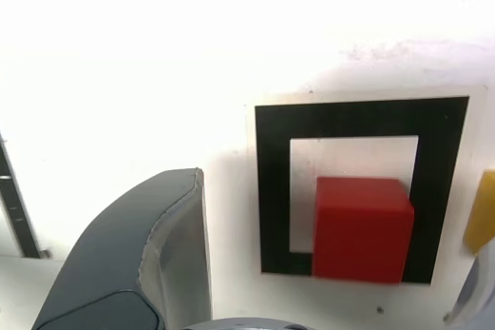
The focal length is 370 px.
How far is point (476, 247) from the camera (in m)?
0.188
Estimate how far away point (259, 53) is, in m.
0.183
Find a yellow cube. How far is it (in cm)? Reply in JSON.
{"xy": [487, 218], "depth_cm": 17.6}
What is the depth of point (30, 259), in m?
0.294
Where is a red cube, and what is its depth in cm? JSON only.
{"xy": [365, 215], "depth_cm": 16.5}
